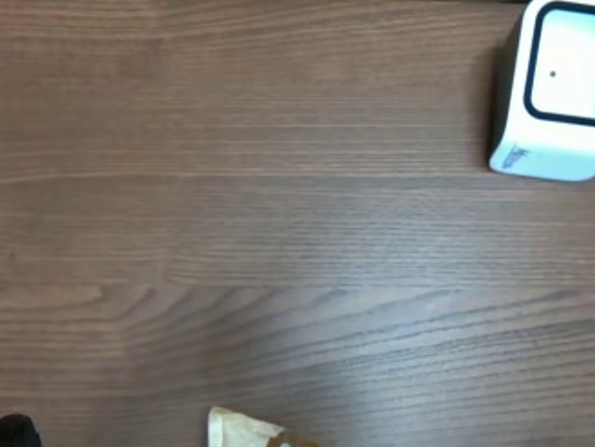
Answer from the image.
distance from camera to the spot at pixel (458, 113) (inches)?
Its depth is about 19.3 inches.

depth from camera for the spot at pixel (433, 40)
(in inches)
Its depth is about 19.9 inches.

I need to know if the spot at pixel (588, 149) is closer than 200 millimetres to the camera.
nope

